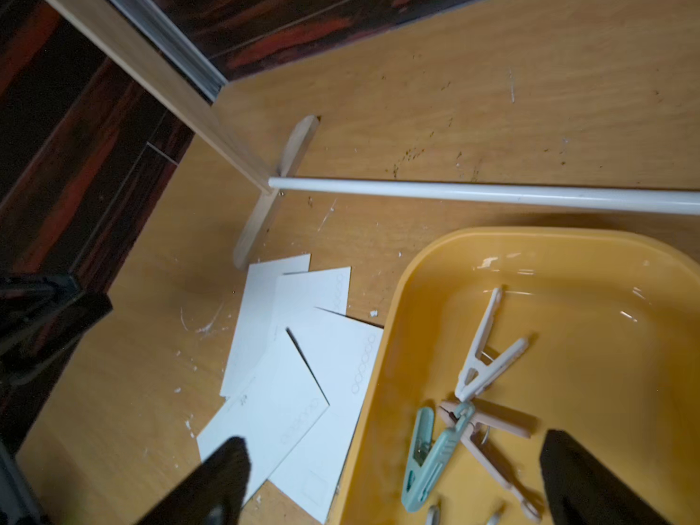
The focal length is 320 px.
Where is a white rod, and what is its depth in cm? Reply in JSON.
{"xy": [698, 203], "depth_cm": 19.4}
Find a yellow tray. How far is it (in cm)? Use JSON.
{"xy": [628, 372], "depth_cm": 18.7}
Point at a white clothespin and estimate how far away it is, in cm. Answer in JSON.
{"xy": [477, 374], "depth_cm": 22.5}
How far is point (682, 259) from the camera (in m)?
0.15
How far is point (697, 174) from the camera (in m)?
0.22
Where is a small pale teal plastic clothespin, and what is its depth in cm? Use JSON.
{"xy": [427, 461], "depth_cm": 20.1}
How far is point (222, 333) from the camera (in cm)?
37.4
